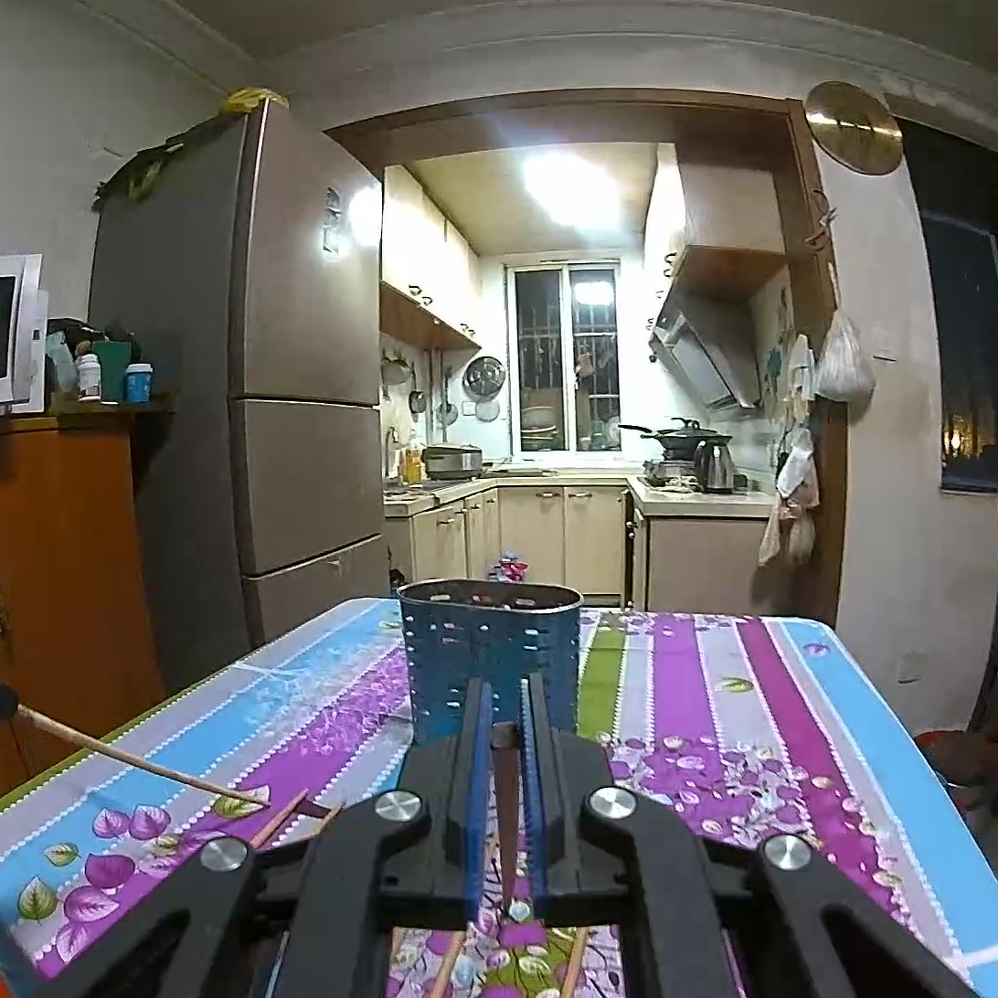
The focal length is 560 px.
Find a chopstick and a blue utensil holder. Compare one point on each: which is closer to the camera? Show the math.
Chopstick: at (581, 937), depth ~ 26.1 cm
Blue utensil holder: at (494, 631), depth ~ 42.0 cm
Comparison: 26.1 < 42.0
Closer: chopstick
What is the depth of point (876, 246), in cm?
120.9
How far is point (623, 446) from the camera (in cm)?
369.3
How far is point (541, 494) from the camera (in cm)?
331.7
